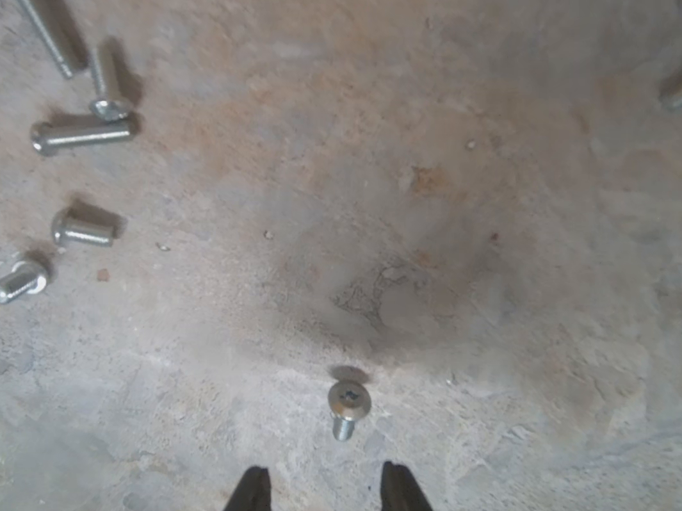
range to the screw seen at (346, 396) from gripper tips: 30mm.
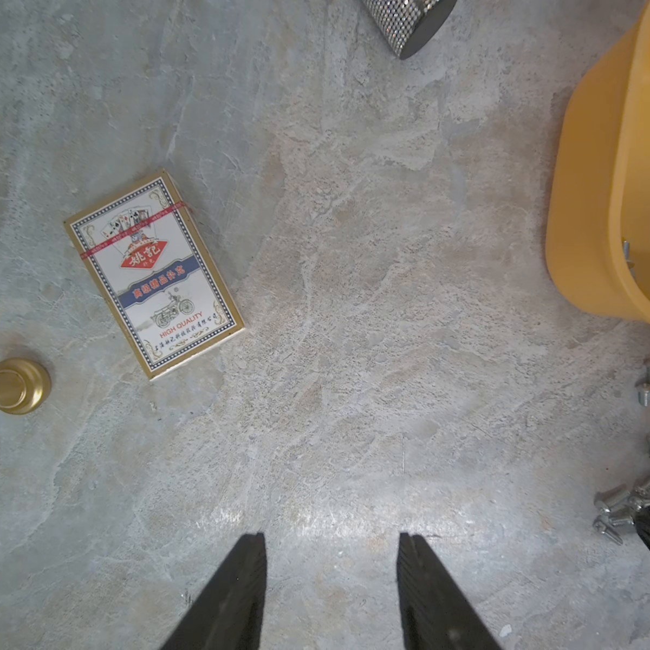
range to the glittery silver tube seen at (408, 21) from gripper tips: 218mm.
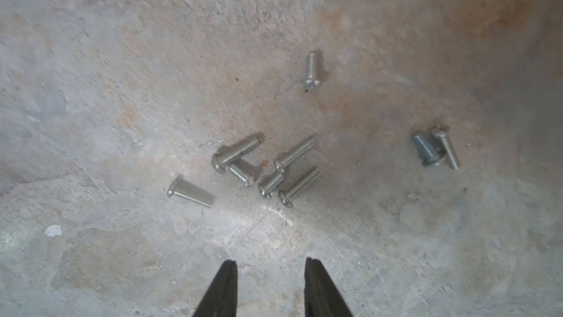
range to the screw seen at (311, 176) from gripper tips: 44mm.
